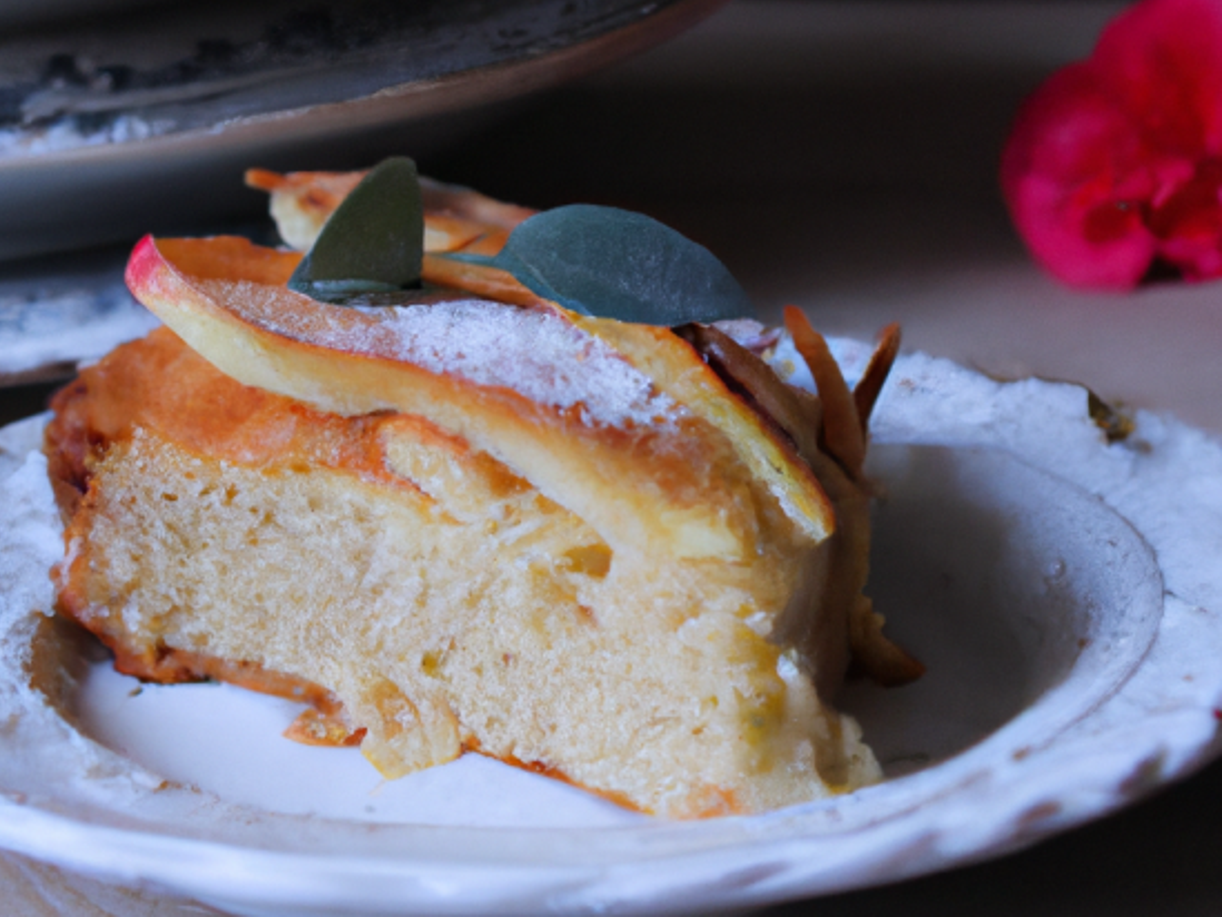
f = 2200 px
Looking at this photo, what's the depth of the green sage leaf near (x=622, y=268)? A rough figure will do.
250 millimetres
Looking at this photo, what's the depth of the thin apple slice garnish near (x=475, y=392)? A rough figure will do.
248 millimetres
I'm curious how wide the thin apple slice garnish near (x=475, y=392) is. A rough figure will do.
16 millimetres
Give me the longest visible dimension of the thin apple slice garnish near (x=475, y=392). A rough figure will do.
77 millimetres
